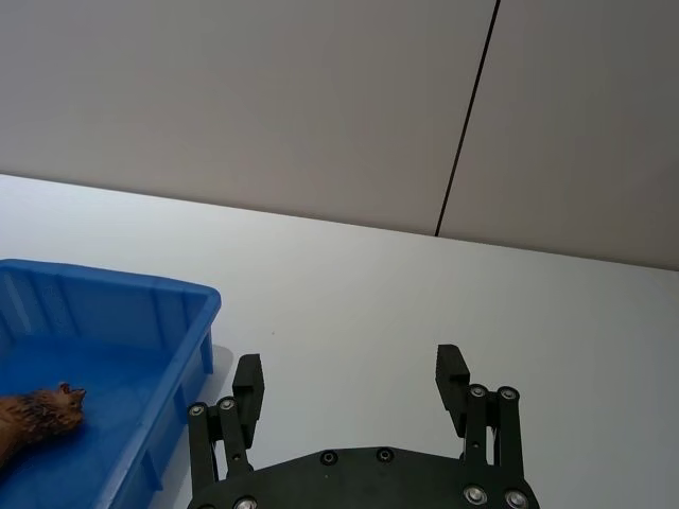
the brown doll near (38,416) camera range	262 mm
true distance the surface at (146,284) to the brown doll near (38,416)	105 mm
real distance the table near (424,286) to the surface at (654,491)	252 mm
distance the surface at (129,348) to the surface at (454,191)	400 mm
lens-to-table near (424,286) distance	468 mm
measured depth of the surface at (129,348)	348 mm
